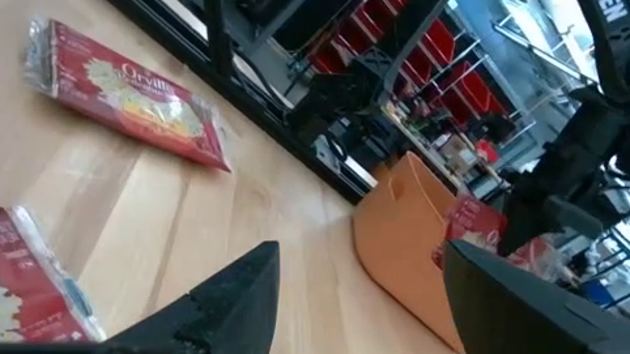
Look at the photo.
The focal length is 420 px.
the red popcorn bag @ 98,82 distance (gripper tips): 29 cm
